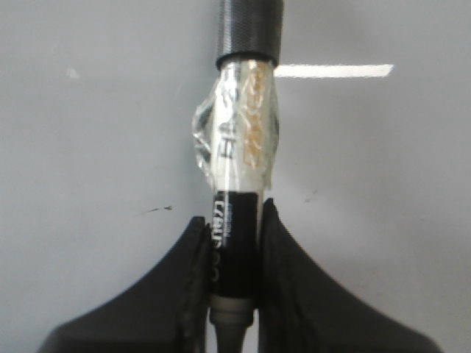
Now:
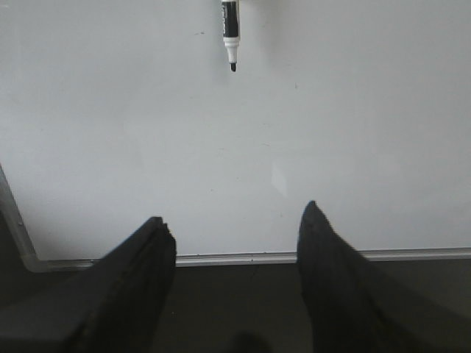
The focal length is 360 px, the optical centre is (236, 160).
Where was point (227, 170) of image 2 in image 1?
out of view
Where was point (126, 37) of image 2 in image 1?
[6, 221]
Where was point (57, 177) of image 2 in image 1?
out of view
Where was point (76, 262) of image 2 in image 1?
out of view
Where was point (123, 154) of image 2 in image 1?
out of view
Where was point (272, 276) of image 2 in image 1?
out of view
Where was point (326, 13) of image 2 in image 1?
[449, 199]
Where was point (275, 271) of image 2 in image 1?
out of view
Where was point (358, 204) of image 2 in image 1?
out of view
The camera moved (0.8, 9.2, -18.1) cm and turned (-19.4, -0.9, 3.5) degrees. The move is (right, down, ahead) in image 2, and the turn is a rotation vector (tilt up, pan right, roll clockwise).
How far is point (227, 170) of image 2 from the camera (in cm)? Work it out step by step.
Same point in image 1: out of view, so can't triangulate
Estimated depth ≈ 40.3 cm
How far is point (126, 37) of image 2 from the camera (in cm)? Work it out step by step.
Same point in image 1: (6, 221)
Lens distortion: small
Without the rotation = (6, 221) rotated by (19.4, 0.9, -3.5) degrees = (16, 112)
Shift in x = 16 − 126 = -110 px
Pixels from centre = 16 − 236 = -220 px
Depth = (focal length × move right − pixels from centre × move ahead) ÷ shift = (360 × 0.8 − (-220) × (-18.1)) ÷ (-110) = (288 − 3982) ÷ (-110) = -3694 ÷ (-110) = 33.6 cm
